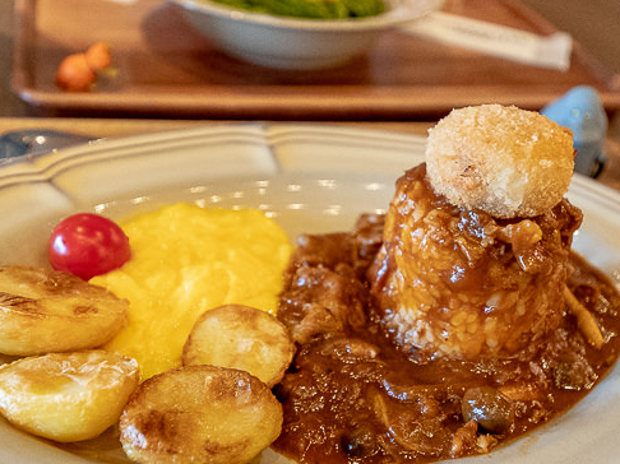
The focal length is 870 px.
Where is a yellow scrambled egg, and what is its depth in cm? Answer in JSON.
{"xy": [193, 275], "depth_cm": 31.3}
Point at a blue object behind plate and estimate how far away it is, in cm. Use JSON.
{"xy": [582, 126], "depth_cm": 37.3}
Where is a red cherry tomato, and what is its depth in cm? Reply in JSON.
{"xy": [87, 245], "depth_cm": 30.3}
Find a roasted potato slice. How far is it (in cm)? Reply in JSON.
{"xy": [33, 310], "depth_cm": 26.5}
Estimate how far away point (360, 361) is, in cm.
29.6
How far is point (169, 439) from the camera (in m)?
0.243
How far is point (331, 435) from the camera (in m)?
0.270
